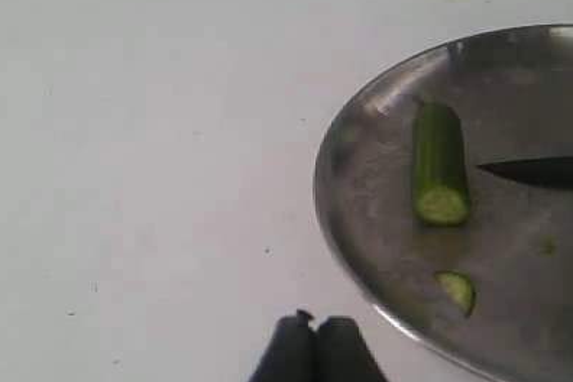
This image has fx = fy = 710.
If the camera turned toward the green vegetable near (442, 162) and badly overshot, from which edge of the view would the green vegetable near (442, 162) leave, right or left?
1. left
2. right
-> 1
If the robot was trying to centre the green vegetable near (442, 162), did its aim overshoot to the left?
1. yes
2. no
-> 1
